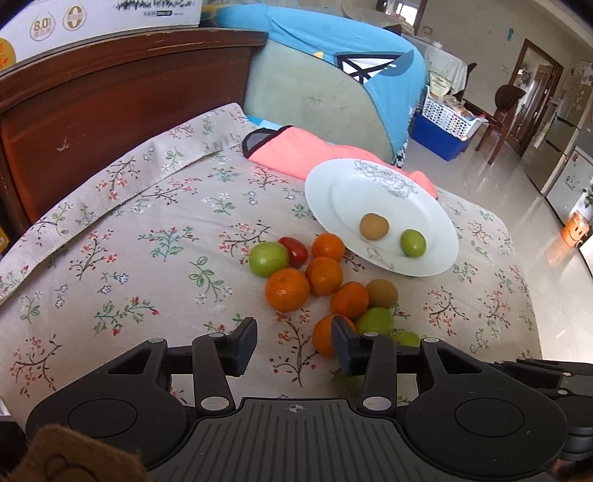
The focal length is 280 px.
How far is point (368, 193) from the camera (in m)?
0.348
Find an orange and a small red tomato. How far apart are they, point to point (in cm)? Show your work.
Orange: pixel (287, 287), depth: about 20.1 cm
Small red tomato: pixel (297, 251), depth: about 24.0 cm
Offset in the image plane: about 2.7 cm
Depth offset = 24.0 - 20.1 = 3.9 cm
Distance = sqrt(offset in the image plane^2 + depth offset^2) = sqrt(2.7^2 + 3.9^2) = 4.7 cm
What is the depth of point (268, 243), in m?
0.224
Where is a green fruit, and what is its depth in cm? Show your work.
Location: (268, 256)
Opposite edges: (249, 267), (286, 248)
Span in the image = sqrt((286 - 249)^2 + (267 - 248)^2) = 42 px
Real span: about 3.3 cm
Distance = focal length * real span / span in the image = 280 * 3.3 / 42 = 22.0 cm
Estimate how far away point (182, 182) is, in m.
0.302
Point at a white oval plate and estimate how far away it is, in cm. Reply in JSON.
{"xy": [343, 190], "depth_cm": 33.7}
